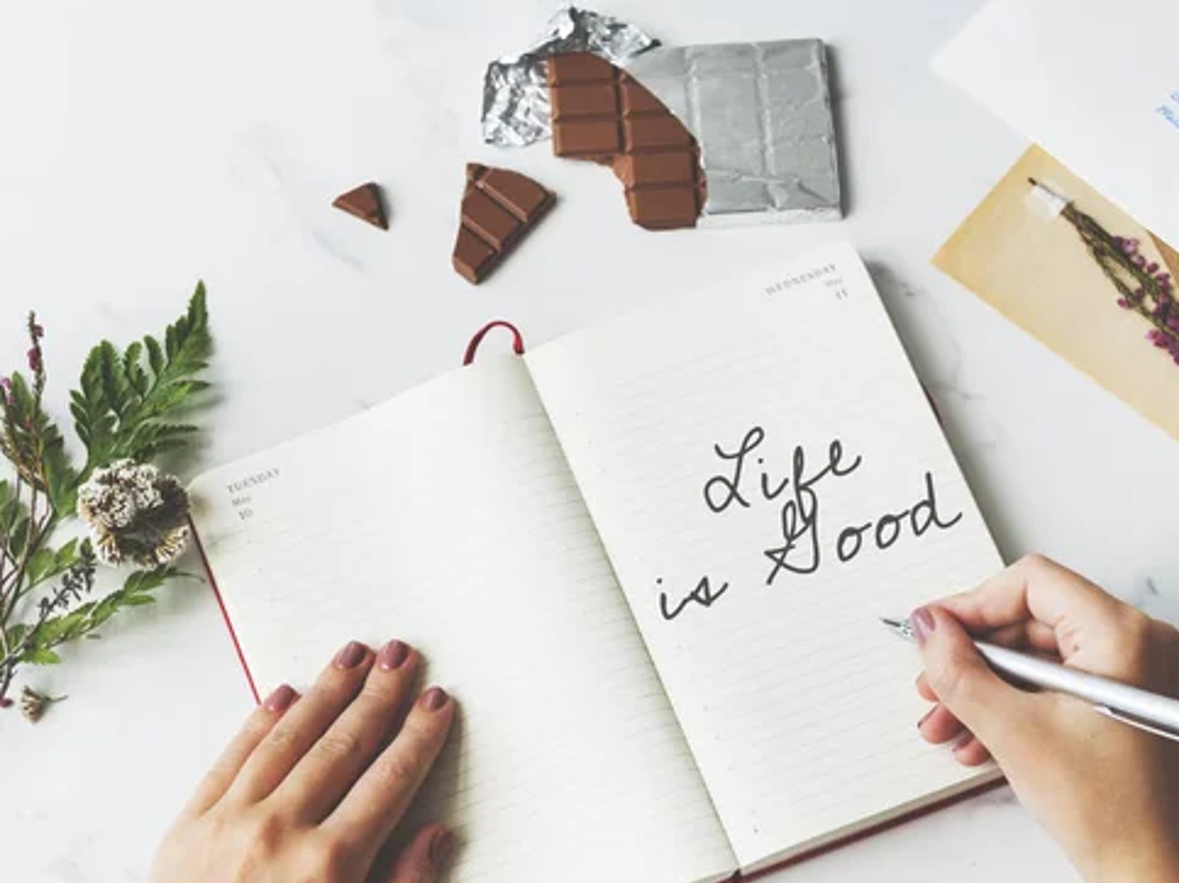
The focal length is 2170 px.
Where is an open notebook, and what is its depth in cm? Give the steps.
Location: (626, 596)
Opposite edges: (267, 684), (955, 471)
Apparent size = sqrt((955 - 267)^2 + (684 - 471)^2) = 720 px
True size: about 27.4 cm
Distance = focal length * true size / apparent size = 2170 * 27.4 / 720 = 82.6 cm
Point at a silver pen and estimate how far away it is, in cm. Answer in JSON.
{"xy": [1097, 693], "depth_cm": 74.2}
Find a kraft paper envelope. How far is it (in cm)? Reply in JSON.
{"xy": [1116, 337], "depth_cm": 86.4}
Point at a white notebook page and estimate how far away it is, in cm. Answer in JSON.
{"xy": [496, 640], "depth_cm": 81.6}
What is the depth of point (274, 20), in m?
0.903
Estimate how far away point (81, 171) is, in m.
0.893
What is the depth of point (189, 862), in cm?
80.5
